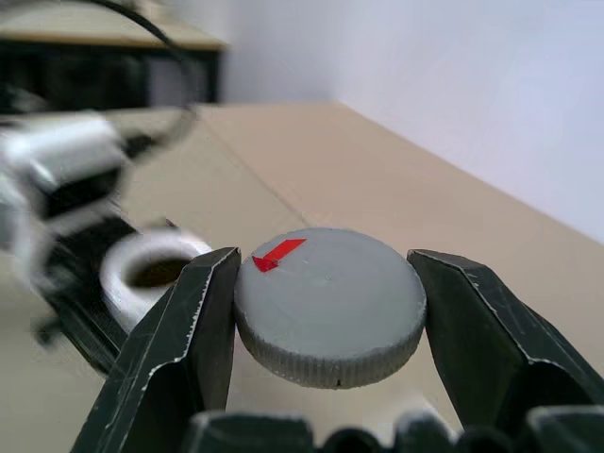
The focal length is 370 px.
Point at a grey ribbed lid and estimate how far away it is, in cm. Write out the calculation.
Position in the image: (332, 315)
Edges: (235, 308), (425, 308)
Size in pixels = 425 - 235 = 190 px
Actual size ≈ 4.4 cm
Depth = focal length * actual size / size in pixels = 370 * 4.4 / 190 = 8.6 cm
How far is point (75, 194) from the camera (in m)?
0.18
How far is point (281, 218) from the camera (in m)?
0.47
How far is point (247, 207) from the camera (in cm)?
48.1
